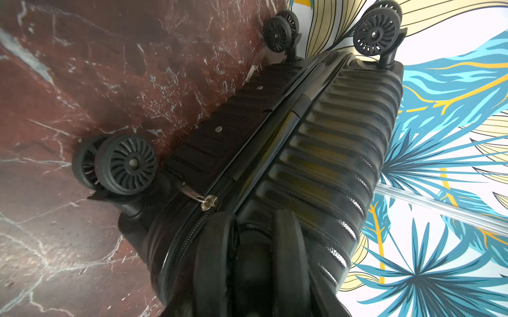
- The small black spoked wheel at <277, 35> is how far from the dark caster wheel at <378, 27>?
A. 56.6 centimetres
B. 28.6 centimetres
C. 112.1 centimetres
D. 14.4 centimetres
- D
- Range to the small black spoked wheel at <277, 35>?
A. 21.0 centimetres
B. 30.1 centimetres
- B
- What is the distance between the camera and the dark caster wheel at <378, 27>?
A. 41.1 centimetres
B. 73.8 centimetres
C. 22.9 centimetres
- C
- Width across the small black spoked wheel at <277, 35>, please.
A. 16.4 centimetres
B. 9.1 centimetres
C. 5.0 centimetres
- C
